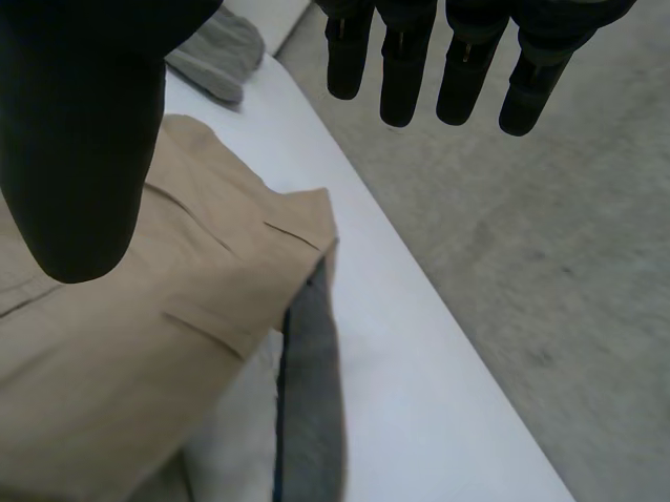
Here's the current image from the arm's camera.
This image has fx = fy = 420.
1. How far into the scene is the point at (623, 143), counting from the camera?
About 0.506 m
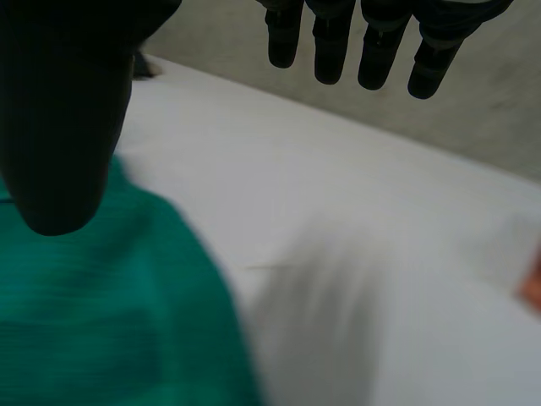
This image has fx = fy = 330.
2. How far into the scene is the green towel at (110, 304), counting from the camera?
About 0.233 m
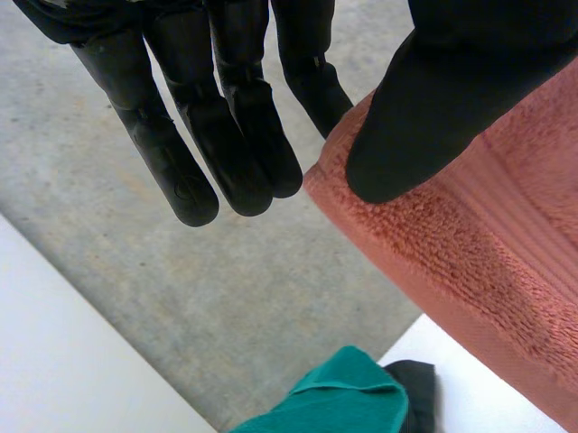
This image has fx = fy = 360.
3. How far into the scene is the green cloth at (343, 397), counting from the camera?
About 0.390 m
